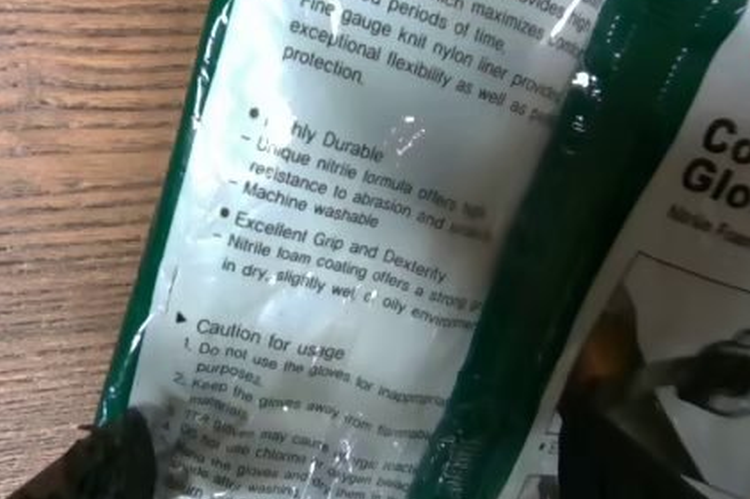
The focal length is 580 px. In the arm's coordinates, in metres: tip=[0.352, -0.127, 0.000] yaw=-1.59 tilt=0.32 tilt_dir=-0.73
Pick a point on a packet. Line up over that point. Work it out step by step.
Packet: pixel (400, 212)
Where the gripper would land: (363, 441)
Offset right in the image: about 0.004 m
Offset up in the image: about 0.039 m
Image right, in the arm's axes = (cos(yaw), sin(yaw)) = (cos(-1.59), sin(-1.59)) = (-0.019, -1.000)
Image up, in the arm's axes = (-sin(yaw), cos(yaw)) = (1.000, -0.019)
Move = offset right * image right + offset up * image up = 0.004 * (-0.019, -1.000) + 0.039 * (1.000, -0.019) = (0.039, -0.005) m
Target = tip + move = (0.352, -0.127) + (0.039, -0.005) = (0.391, -0.132) m
Length of the move = sqrt(0.039^2 + (-0.005)^2) = 0.039 m
Lined up before the move (within 0.02 m)? 0.039 >= 0.02, so no
